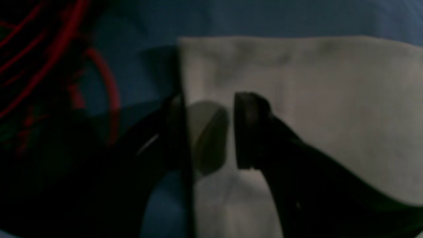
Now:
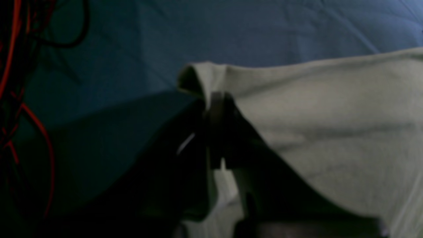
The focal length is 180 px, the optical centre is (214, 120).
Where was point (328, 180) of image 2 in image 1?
[374, 172]
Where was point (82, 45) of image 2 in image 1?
out of view
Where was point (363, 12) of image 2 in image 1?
out of view
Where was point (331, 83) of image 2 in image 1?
[401, 69]
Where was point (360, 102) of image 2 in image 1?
out of view
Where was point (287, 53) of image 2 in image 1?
[359, 27]
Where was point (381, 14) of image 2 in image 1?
out of view
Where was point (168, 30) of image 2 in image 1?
out of view
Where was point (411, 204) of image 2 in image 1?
out of view
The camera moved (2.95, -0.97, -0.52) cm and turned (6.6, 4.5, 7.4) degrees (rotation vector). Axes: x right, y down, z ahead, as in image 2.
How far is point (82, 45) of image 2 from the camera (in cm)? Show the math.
Same point in image 1: out of view, so can't triangulate
Depth ≈ 12.2 cm
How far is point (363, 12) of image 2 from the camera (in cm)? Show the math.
Same point in image 1: out of view, so can't triangulate
Depth ≈ 19.8 cm
